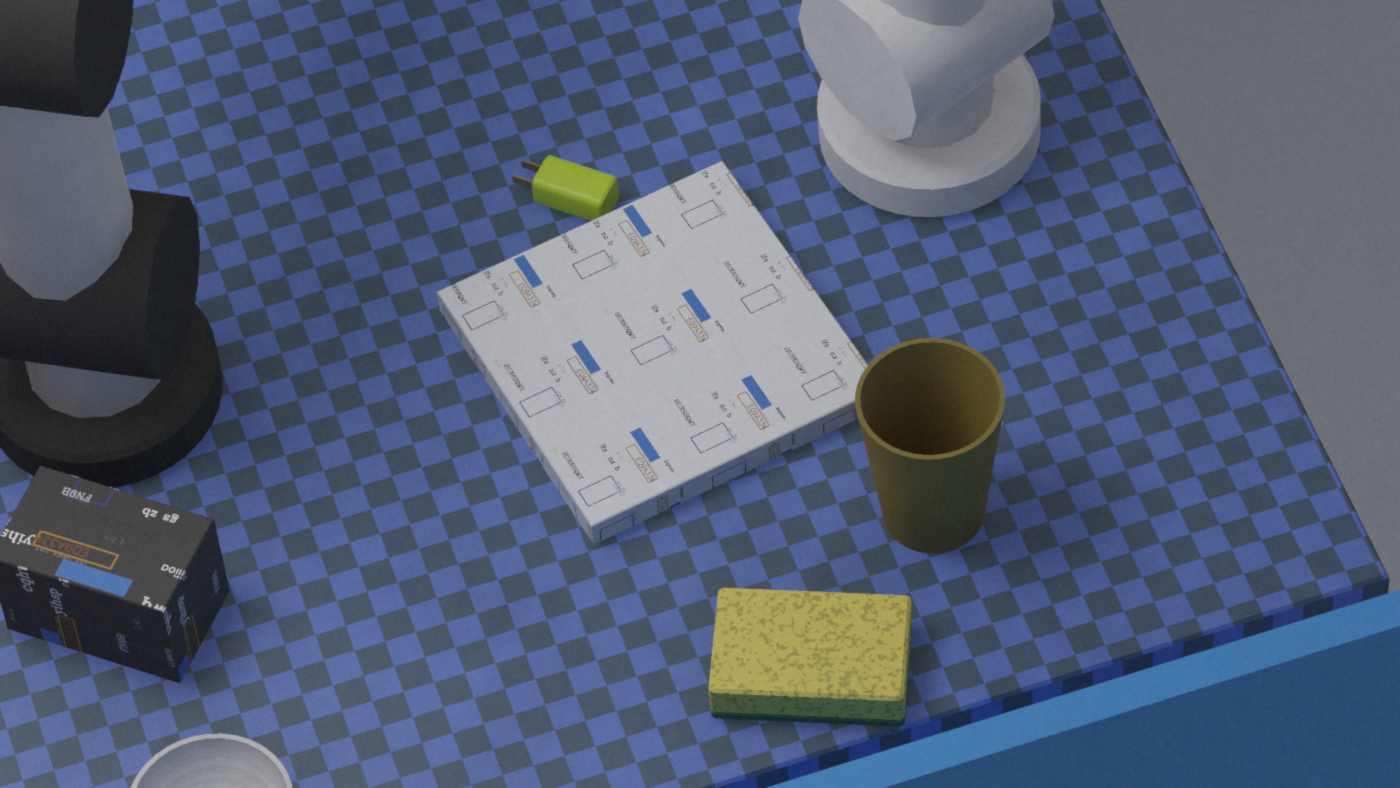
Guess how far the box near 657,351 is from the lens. roughly 10.5 ft
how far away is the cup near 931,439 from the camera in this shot roughly 10.3 ft
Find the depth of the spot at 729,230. roughly 10.7 ft
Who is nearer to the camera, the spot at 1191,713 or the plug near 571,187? the spot at 1191,713
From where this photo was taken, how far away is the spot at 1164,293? roughly 10.6 ft
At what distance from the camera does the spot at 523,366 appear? roughly 10.5 ft
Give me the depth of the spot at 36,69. roughly 9.4 ft
